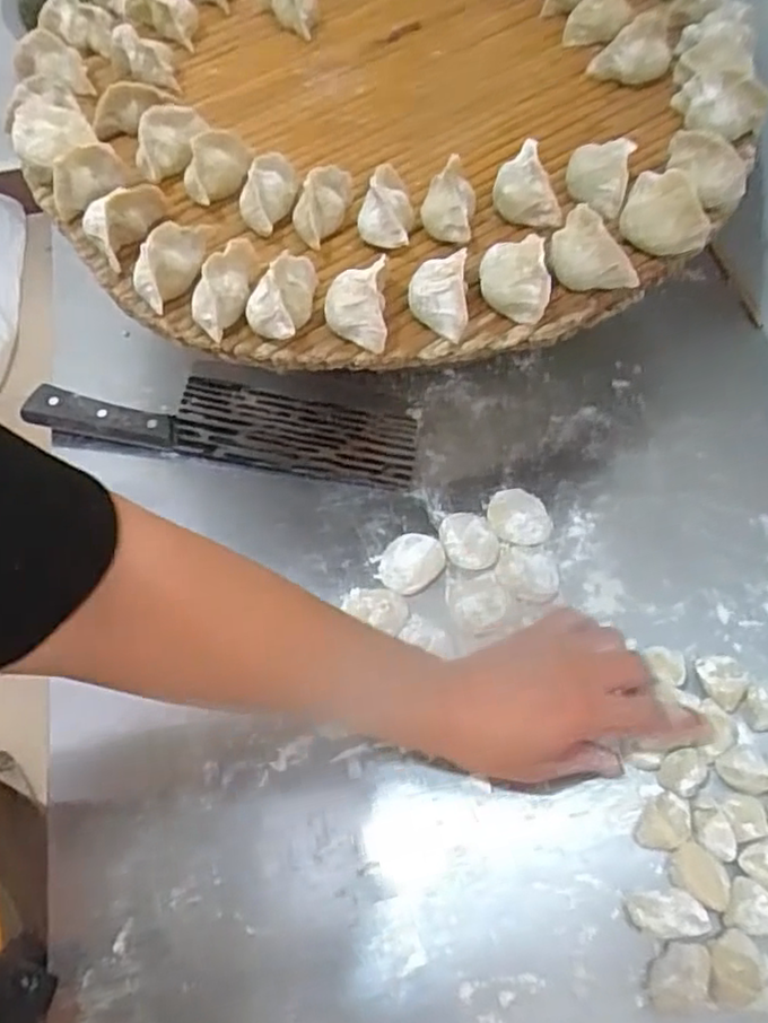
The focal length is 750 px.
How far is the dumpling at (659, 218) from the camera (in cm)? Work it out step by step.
Endpoints: (618, 222), (710, 222)
True size ~ 5.5 cm
Apparent size = 710 - 618 = 92 px
Distance from the camera = focal length * true size / apparent size = 750 * 5.5 / 92 = 44.8 cm
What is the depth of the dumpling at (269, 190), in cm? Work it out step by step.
Endpoints: (283, 156), (255, 234)
True size ~ 5.1 cm
Apparent size = sqrt((283 - 255)**2 + (234 - 156)**2) = 83 px
Distance from the camera = focal length * true size / apparent size = 750 * 5.1 / 83 = 46.1 cm
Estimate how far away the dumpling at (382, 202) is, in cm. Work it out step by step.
Endpoints: (386, 163), (386, 250)
True size ~ 5.2 cm
Apparent size = 250 - 163 = 87 px
Distance from the camera = focal length * true size / apparent size = 750 * 5.2 / 87 = 44.8 cm
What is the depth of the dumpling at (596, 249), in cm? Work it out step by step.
Endpoints: (548, 261), (631, 261)
True size ~ 4.8 cm
Apparent size = 631 - 548 = 83 px
Distance from the camera = focal length * true size / apparent size = 750 * 4.8 / 83 = 43.4 cm
